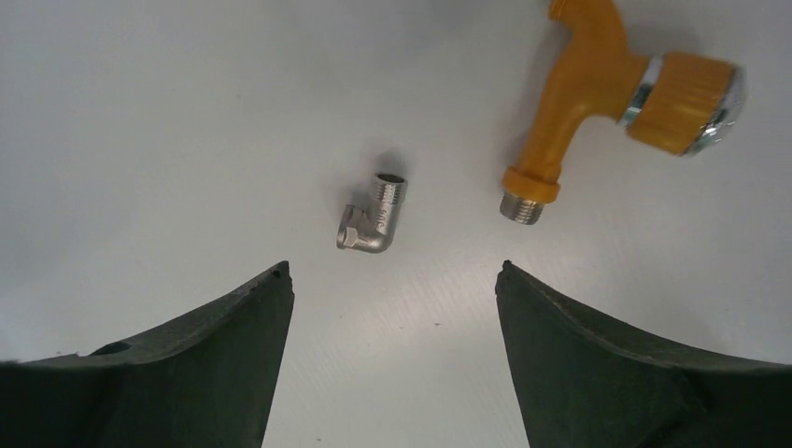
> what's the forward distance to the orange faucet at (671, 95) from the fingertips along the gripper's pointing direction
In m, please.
0.054 metres
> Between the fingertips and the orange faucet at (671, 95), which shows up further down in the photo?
the fingertips
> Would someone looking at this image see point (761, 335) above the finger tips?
no
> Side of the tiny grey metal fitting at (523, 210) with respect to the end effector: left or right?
right
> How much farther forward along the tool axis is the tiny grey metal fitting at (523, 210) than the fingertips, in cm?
4.6 centimetres
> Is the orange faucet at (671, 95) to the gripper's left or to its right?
right
